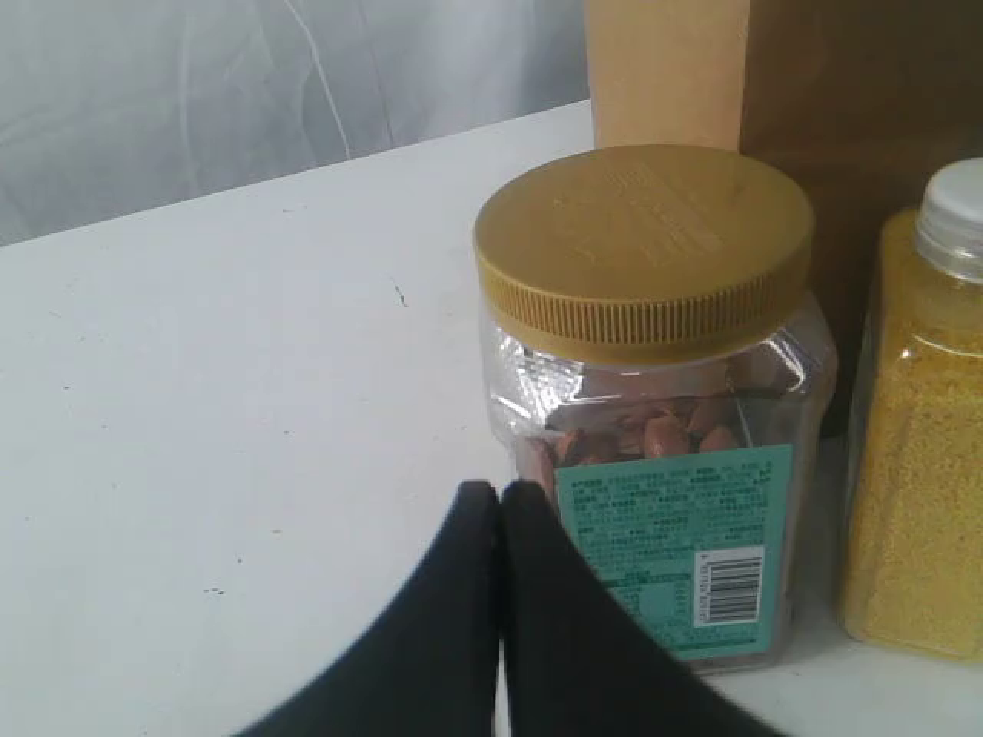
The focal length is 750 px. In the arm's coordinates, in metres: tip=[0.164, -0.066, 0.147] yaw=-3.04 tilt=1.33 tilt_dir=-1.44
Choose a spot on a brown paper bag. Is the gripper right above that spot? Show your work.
Brown paper bag: pixel (707, 69)
Going straight down, the gripper lands: below the image
Offset right in the image ≈ 0.071 m
Offset up in the image ≈ 0.178 m
Image right, in the arm's axes = (cos(yaw), sin(yaw)) = (cos(-3.04), sin(-3.04)) = (-0.995, -0.101)
Image up, in the arm's axes = (-sin(yaw), cos(yaw)) = (0.101, -0.995)
Move = offset right * image right + offset up * image up = 0.071 * (-0.995, -0.101) + 0.178 * (0.101, -0.995) = (-0.053, -0.184) m
Target = tip + move = (0.164, -0.066) + (-0.053, -0.184) = (0.111, -0.250) m
Length of the move = sqrt((-0.053)^2 + (-0.184)^2) = 0.191 m
Lined up (within 0.02 m)? 0.191 >= 0.02, so no
